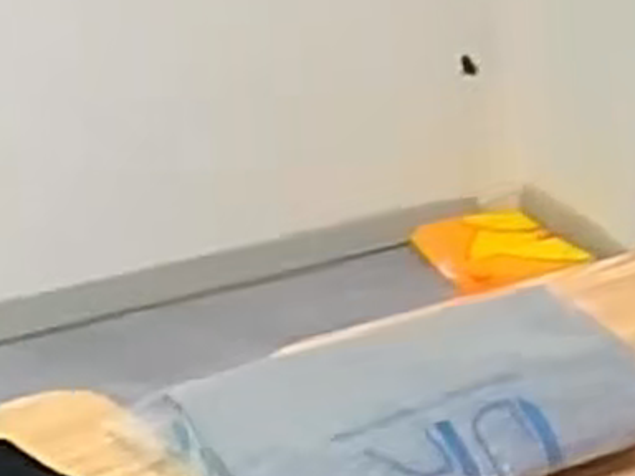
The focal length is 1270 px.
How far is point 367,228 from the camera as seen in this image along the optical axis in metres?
2.586

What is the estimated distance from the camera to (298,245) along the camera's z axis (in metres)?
2.582

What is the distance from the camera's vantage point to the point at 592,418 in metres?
0.643

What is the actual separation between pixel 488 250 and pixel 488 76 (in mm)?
350

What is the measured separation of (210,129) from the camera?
8.234 feet

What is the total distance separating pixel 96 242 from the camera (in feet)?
8.264

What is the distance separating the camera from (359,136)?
8.337ft

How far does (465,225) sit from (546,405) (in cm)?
193.2

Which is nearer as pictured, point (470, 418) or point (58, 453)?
point (470, 418)

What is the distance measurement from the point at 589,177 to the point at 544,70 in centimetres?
23.2

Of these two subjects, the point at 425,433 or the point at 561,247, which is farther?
the point at 561,247

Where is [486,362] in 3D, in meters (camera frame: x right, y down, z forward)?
(0.095, 0.070, 0.704)

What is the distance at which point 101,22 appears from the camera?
2451 millimetres

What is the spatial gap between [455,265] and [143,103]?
2.261ft

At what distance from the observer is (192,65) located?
2.487 metres

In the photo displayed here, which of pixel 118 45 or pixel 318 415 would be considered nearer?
pixel 318 415

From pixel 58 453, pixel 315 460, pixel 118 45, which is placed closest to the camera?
pixel 315 460

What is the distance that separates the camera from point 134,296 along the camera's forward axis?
247.2 centimetres

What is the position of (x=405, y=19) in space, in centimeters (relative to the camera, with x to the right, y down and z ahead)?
(17.1, -41.8, 246.8)

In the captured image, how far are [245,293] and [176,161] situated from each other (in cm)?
30.2

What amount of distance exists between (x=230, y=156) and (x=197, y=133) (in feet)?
0.249

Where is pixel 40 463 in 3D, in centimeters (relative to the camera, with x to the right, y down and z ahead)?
(-14.0, 11.5, 65.5)

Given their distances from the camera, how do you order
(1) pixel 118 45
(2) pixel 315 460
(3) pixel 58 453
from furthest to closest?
(1) pixel 118 45 > (3) pixel 58 453 > (2) pixel 315 460
